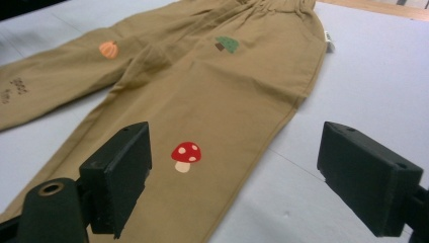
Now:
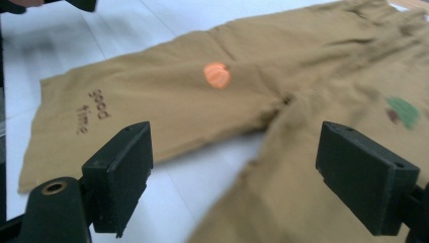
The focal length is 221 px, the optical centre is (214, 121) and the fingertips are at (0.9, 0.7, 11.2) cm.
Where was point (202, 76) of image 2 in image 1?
[98, 52]
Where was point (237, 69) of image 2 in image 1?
[122, 42]
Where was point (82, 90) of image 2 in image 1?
[4, 81]
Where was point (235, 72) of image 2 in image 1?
[120, 44]
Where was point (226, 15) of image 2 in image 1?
[125, 15]
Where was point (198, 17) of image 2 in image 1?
[104, 20]
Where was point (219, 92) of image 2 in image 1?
[112, 61]
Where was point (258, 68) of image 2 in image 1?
[136, 38]
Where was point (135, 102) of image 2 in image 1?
[48, 79]
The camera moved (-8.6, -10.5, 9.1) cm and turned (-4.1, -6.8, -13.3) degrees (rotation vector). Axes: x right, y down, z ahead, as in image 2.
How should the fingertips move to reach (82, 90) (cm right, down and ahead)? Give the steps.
Same point in image 1: (4, 81)
Lens distortion: small
Corrected for the turn = (4, 81) rotated by (4.1, 6.8, 13.3) degrees = (60, 28)
Shift in y = 28 - 90 = -62 px
Pixels from centre = 28 - 121 = -93 px
Depth = (focal length × move down - pixels from centre × move ahead) / shift = (221 × (-10.5) - (-93) × 9.1) / (-62) = (-2320.5 - (-846.3)) / (-62) = -1474.2 / (-62) = 23.8 cm
Right of the camera = (x - centre x) × depth / focal length = (82 - 214) × 23.8 / 221 = -14.2 cm
Down from the camera = (y - centre y) × depth / focal length = (90 - 121) × 23.8 / 221 = -3.3 cm
Offset = (right, down, depth) - fingertips = (-14.2, -3.3, 23.8) - (0.9, 0.7, 11.2) = (-15.1, -4.0, 12.6) cm
Between the fingers? no
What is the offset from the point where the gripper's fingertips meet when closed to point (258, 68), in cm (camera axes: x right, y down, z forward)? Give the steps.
Same point in image 1: (136, 38)
Lens distortion: small
Corrected for the turn = (136, 38) rotated by (4.1, 6.8, 13.3) degrees = (185, 9)
Shift in x = 185 - 258 = -73 px
Pixels from centre = 185 - 214 = -29 px
Depth = (focal length × move right - pixels from centre × move ahead) / shift = (221 × (-8.6) - (-29) × 9.1) / (-73) = (-1900.6 - (-263.9)) / (-73) = -1636.7 / (-73) = 22.4 cm
Right of the camera = (x - centre x) × depth / focal length = (258 - 214) × 22.4 / 221 = 4.5 cm
Down from the camera = (y - centre y) × depth / focal length = (68 - 121) × 22.4 / 221 = -5.4 cm
Offset = (right, down, depth) - fingertips = (4.5, -5.4, 22.4) - (0.9, 0.7, 11.2) = (3.6, -6.1, 11.2) cm
Between the fingers? no
